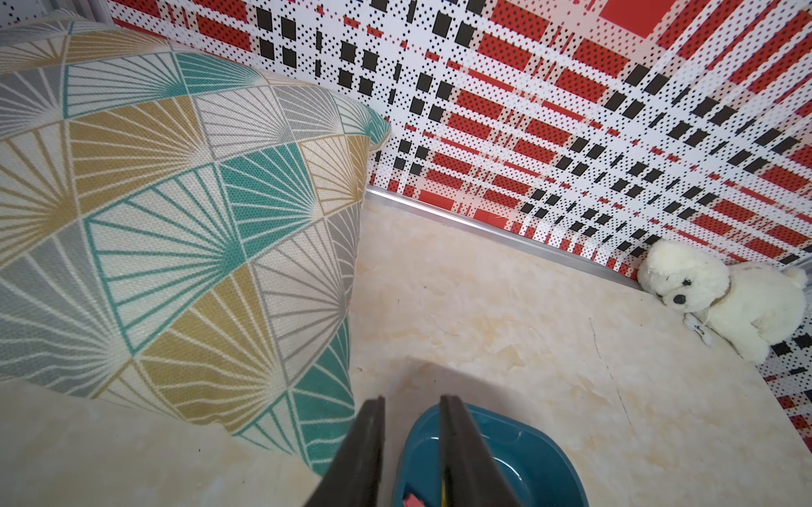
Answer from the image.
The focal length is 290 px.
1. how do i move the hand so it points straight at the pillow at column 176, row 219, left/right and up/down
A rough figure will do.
Left 139mm, up 27mm
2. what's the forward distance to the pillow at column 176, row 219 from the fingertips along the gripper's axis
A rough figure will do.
Approx. 97mm
